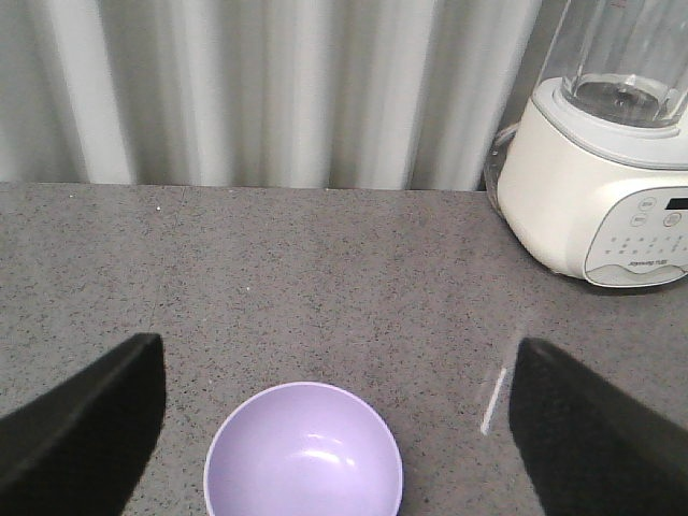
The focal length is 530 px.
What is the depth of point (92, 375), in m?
0.095
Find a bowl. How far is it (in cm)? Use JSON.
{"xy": [303, 454], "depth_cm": 41.4}
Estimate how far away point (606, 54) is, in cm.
57.1
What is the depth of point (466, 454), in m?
0.448
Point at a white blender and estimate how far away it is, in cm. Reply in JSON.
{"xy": [608, 162], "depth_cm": 51.5}
